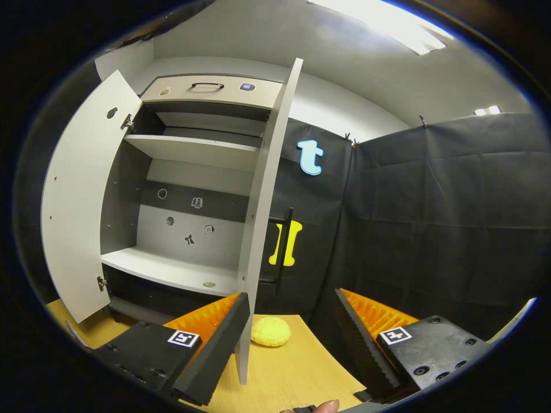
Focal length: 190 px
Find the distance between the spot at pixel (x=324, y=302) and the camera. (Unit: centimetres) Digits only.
102.7
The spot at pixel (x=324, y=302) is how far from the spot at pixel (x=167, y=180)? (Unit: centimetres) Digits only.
119.5
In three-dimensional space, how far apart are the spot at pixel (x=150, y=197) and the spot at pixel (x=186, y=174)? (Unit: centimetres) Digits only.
20.3
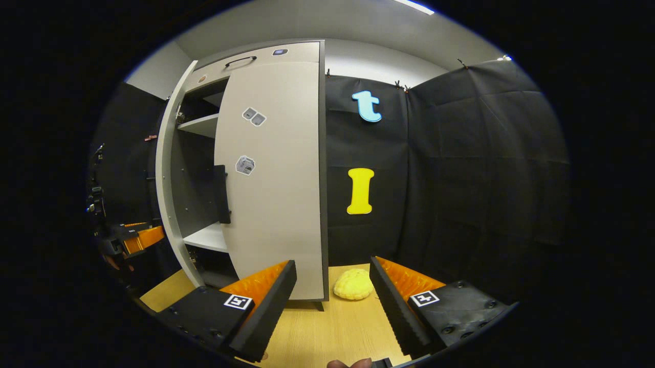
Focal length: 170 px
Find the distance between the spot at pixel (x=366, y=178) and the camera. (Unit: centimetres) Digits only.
97.3
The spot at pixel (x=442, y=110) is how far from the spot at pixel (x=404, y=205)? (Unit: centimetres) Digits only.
73.9
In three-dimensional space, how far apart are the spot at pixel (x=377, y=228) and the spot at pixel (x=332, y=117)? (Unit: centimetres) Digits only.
85.0
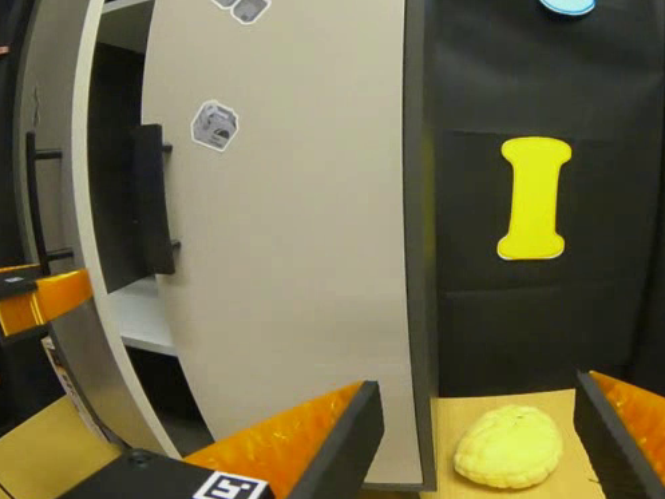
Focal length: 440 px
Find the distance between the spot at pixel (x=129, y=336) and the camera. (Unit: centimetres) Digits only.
49.2
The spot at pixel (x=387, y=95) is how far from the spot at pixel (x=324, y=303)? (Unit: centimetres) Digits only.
20.6
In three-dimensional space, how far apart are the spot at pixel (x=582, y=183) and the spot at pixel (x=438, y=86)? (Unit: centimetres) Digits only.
41.8
